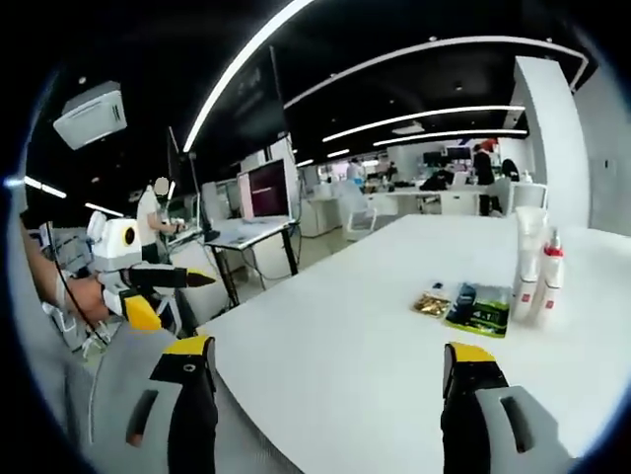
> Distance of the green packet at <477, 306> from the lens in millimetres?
295 mm
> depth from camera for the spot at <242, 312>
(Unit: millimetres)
444 mm
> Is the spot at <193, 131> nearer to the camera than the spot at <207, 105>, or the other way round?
The spot at <207, 105>
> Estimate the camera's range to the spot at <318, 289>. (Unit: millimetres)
496 mm
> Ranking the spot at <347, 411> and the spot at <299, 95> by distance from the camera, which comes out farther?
The spot at <299, 95>
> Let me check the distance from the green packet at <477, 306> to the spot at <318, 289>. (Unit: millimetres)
354 mm
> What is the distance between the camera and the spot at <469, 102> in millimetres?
2883 mm
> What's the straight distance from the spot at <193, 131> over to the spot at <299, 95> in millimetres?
1796 mm
